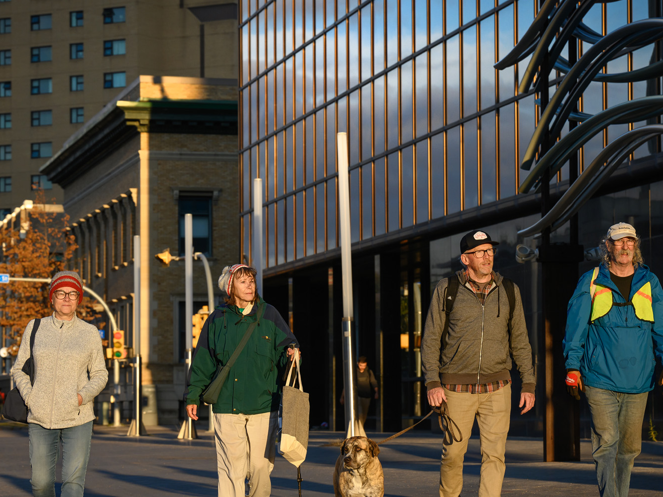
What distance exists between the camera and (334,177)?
39.9 metres

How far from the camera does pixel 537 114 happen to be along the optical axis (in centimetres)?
2785

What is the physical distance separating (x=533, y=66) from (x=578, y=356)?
10088mm

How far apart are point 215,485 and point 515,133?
15.5m

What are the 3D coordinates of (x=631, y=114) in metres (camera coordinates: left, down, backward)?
(-4.04, -1.81, -18.14)

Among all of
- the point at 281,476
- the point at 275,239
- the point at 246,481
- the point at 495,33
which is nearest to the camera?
the point at 246,481

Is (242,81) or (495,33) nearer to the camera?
(495,33)

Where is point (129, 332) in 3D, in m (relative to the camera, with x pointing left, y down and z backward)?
(9.13, 3.80, -61.30)

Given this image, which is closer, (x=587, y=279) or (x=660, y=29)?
(x=587, y=279)

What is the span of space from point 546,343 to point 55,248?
61.4 metres

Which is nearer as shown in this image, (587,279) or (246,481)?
(587,279)

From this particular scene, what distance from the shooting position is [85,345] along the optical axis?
9.53 meters

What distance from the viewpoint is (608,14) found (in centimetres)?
2614

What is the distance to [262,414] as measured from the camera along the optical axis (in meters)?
10.1

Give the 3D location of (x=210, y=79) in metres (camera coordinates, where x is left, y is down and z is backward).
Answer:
(5.38, -7.52, -60.36)

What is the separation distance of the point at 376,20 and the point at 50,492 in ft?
96.6

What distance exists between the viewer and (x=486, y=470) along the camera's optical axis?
9.53 metres

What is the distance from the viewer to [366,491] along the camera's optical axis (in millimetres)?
9395

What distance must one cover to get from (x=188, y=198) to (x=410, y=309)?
23.1 meters

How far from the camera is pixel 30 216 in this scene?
72.4 metres

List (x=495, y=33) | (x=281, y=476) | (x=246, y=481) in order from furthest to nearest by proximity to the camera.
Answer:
(x=495, y=33) > (x=281, y=476) > (x=246, y=481)

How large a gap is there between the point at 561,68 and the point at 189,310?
1824 cm

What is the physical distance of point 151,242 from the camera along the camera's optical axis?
194 feet
